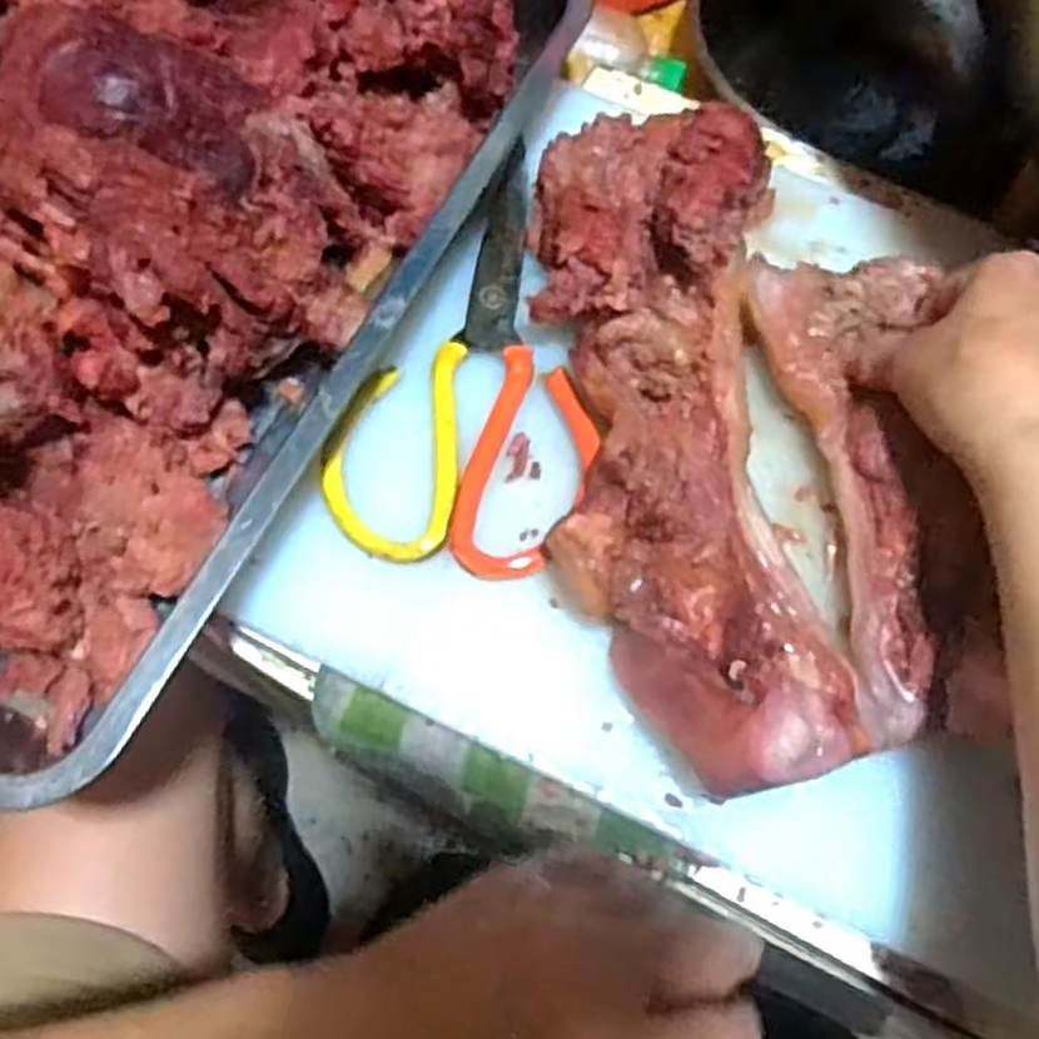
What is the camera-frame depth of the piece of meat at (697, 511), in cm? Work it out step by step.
Edge pixels: (736, 108), (718, 796)
True span parallel to the image plane ≈ 28.1 cm
Apparent span = √((736 - 718)² + (796 - 108)²) = 688 px
Focal length ≈ 950 px
Depth = focal length · true span / apparent span = 950 · 28.1 / 688 = 38.8 cm
